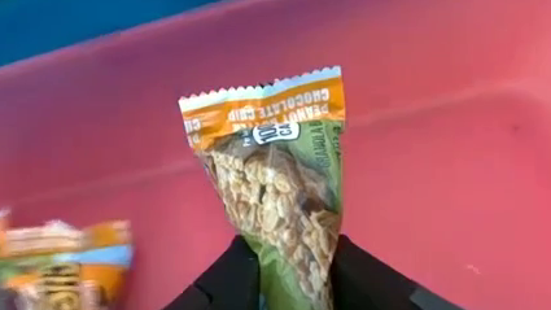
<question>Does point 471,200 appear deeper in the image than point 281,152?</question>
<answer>Yes.</answer>
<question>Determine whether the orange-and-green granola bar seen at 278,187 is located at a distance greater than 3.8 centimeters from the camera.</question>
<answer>Yes.</answer>
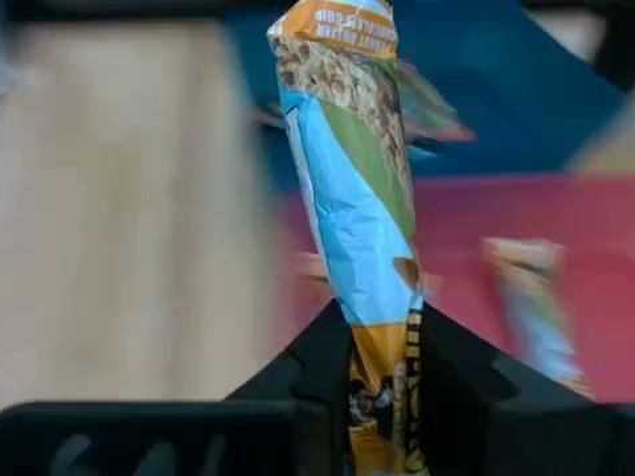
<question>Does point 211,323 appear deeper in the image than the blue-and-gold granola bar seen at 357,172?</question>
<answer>Yes.</answer>
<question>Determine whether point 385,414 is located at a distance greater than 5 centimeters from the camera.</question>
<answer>Yes.</answer>
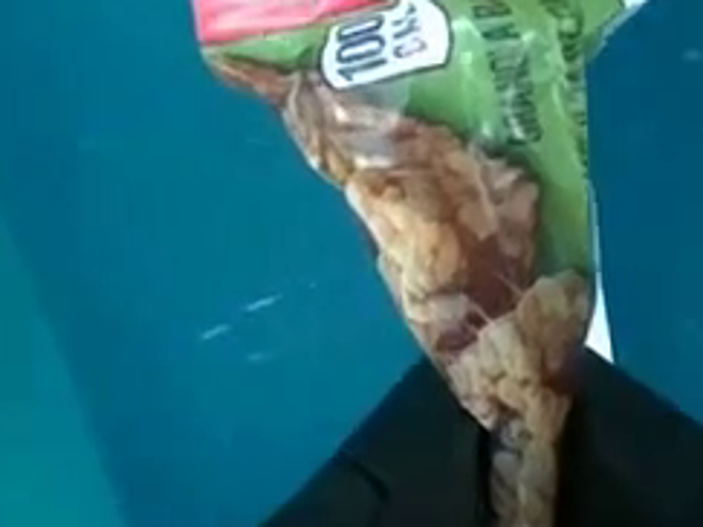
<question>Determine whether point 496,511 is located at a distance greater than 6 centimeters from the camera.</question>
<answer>Yes.</answer>
